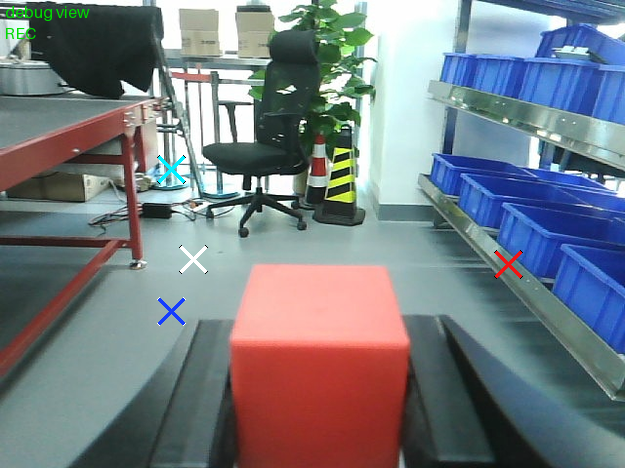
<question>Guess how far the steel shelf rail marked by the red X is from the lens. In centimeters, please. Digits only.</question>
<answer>170</answer>
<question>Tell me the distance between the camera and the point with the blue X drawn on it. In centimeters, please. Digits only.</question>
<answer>203</answer>
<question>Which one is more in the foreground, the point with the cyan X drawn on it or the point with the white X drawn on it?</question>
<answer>point with the white X drawn on it</answer>
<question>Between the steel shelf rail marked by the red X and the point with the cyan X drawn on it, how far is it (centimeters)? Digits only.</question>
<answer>276</answer>
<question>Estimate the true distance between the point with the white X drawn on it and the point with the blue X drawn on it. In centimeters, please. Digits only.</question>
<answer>51</answer>
